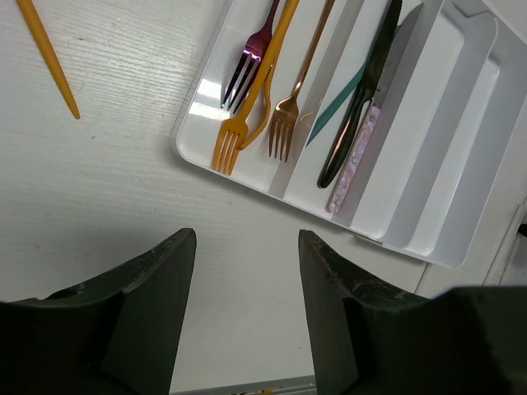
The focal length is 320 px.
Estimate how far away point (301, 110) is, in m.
0.298
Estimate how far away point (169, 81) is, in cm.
25.8
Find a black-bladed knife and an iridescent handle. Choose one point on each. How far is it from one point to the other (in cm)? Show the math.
Black-bladed knife: pixel (365, 90), depth ~ 32.0 cm
Iridescent handle: pixel (348, 172), depth ~ 33.0 cm
Offset in the image plane ~ 8.1 cm
Depth offset = 33.0 - 32.0 = 1.0 cm
Total distance = sqrt(offset in the image plane**2 + depth offset**2) = sqrt(8.1**2 + 1.0**2) = 8.2 cm
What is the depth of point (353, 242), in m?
0.362
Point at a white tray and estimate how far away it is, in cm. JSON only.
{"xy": [417, 201], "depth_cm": 35.3}
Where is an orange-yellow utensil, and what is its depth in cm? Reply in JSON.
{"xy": [64, 90], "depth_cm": 22.9}
